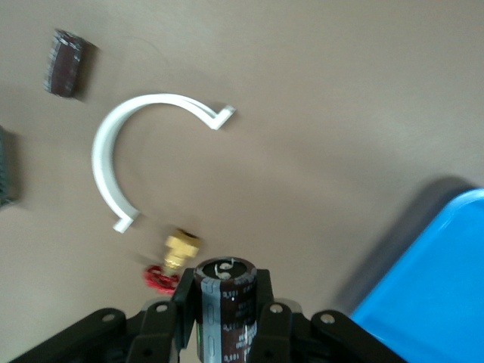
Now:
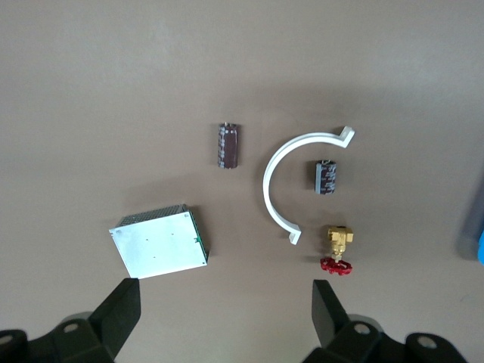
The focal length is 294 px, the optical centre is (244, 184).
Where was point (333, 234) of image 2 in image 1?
[173, 239]
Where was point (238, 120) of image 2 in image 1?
[94, 38]
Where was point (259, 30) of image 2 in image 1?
out of view
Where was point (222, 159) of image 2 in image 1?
[48, 78]
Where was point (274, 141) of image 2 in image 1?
[135, 88]
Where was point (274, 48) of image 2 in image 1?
out of view
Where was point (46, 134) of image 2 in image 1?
out of view
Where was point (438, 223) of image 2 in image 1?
[309, 278]
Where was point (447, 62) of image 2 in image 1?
[380, 76]
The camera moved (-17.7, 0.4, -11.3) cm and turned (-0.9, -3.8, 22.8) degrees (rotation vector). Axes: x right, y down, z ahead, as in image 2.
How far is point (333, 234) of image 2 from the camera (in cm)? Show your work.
In image 1: (173, 239)
Lens distortion: small
With the camera's turn undone = (173, 239) rotated by (0.9, 3.8, -22.8) degrees = (218, 253)
Shift in x = 218 - 333 = -115 px
Pixels from centre = 218 - 244 = -26 px
Depth = (focal length * move right - pixels from centre * move ahead) / shift = (294 * (-17.7) - (-26) * (-11.3)) / (-115) = (-5203.8 - 293.8) / (-115) = -5497.6 / (-115) = 47.8 cm
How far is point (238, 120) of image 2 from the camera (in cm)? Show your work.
In image 1: (94, 38)
Lens distortion: small
With the camera's turn undone = (94, 38) rotated by (0.9, 3.8, -22.8) degrees = (73, 102)
Shift in x = 73 - 238 = -165 px
Pixels from centre = 73 - 244 = -171 px
Depth = (focal length * move right - pixels from centre * move ahead) / shift = (294 * (-17.7) - (-171) * (-11.3)) / (-165) = (-5203.8 - 1932.3) / (-165) = -7136.1 / (-165) = 43.2 cm
